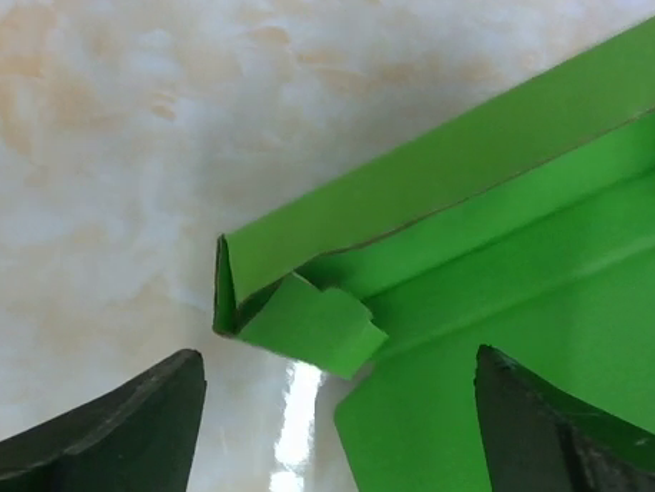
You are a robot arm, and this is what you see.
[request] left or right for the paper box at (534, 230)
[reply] right
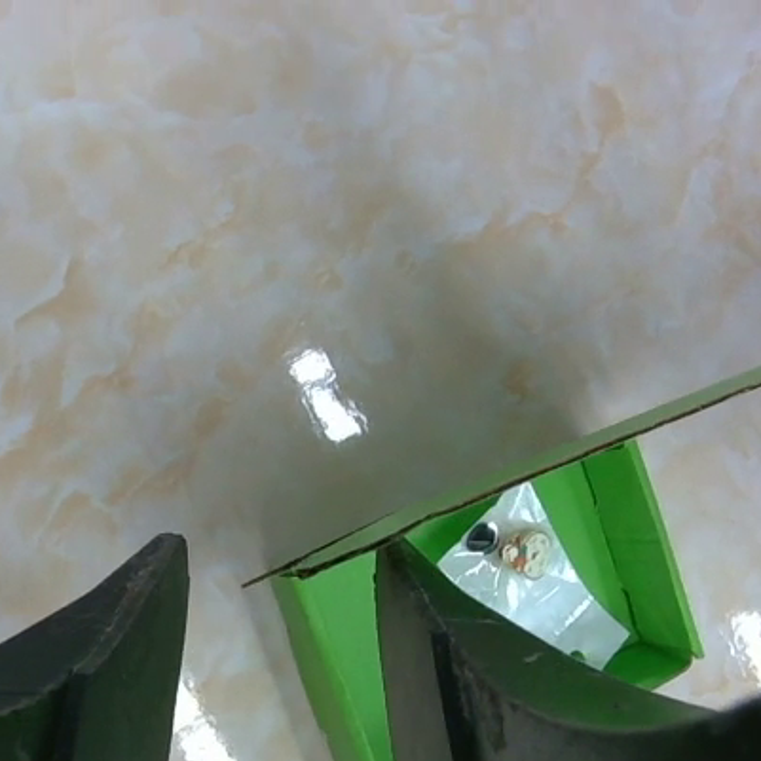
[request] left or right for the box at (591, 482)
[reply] right
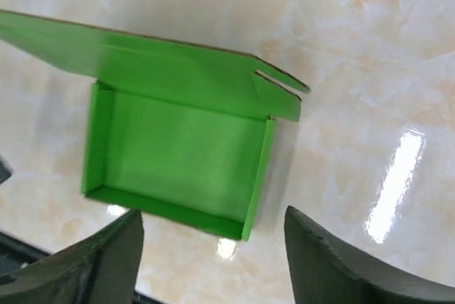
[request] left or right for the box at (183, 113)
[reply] left
